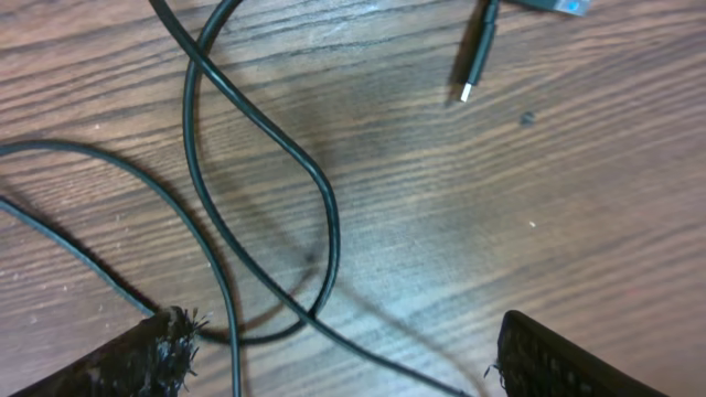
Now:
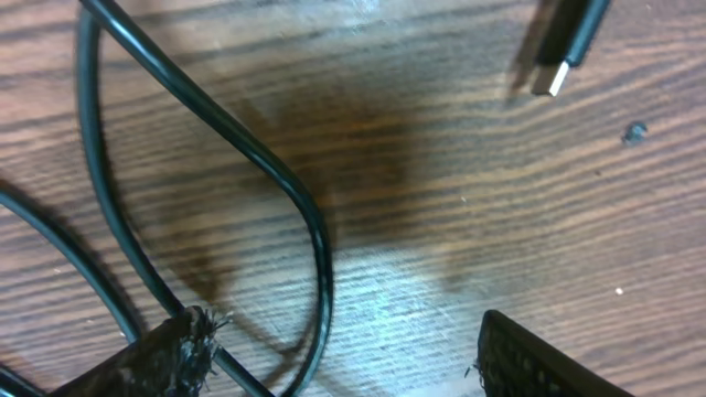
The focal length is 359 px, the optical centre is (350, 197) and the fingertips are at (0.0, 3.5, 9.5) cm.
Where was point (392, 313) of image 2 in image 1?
[383, 245]
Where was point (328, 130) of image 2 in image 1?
[336, 126]
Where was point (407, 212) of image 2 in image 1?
[388, 175]
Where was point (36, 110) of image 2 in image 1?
[164, 123]
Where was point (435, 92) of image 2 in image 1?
[399, 100]
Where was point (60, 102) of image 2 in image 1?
[177, 117]
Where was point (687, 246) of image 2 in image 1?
[574, 192]
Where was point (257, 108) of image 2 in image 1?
[292, 115]
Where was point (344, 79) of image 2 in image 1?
[345, 95]
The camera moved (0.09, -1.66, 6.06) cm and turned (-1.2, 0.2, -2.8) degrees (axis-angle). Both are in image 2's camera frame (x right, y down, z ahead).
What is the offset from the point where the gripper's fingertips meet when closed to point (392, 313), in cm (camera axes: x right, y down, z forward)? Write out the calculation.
Match in image 1: (383, 245)
Lens distortion: small
Without the rotation = (383, 245) rotated by (1.2, -0.2, 2.8) degrees = (379, 239)
Disparity in y = 239 - 313 = -74 px
Pixels from centre = 239 - 197 = 42 px
Depth = (focal length * move down - pixels from centre * move ahead) / disparity = (359 * (-1.66) - 42 * 6.06) / (-74) = (-595.94 - 254.52) / (-74) = -850.46 / (-74) = 11.5 cm
Right of the camera = (x - centre x) * depth / focal length = (392 - 350) * 11.5 / 359 = 1.3 cm
Down from the camera = (y - centre y) * depth / focal length = (313 - 197) * 11.5 / 359 = 3.7 cm
From the fingertips = (right, down, depth) - fingertips = (1.3, 3.7, 11.5) - (0.0, 3.5, 9.5) = (1.3, 0.2, 2.0) cm
Between the fingers? no
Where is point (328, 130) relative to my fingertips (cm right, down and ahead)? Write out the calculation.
Match in image 1: (336, 126)
Lens distortion: small
Without the rotation = (336, 126) rotated by (1.2, -0.2, 2.8) degrees = (338, 118)
Disparity in y = 118 - 130 = -12 px
Pixels from centre = 118 - 197 = -79 px
Depth = (focal length * move down - pixels from centre * move ahead) / disparity = (359 * (-1.66) - (-79) * 6.06) / (-12) = (-595.94 - (-478.74)) / (-12) = -117.2 / (-12) = 9.8 cm
Right of the camera = (x - centre x) * depth / focal length = (328 - 350) * 9.8 / 359 = -0.6 cm
Down from the camera = (y - centre y) * depth / focal length = (130 - 197) * 9.8 / 359 = -1.8 cm
From the fingertips = (right, down, depth) - fingertips = (-0.6, -1.8, 9.8) - (0.0, 3.5, 9.5) = (-0.6, -5.3, 0.3) cm
Between the fingers? no
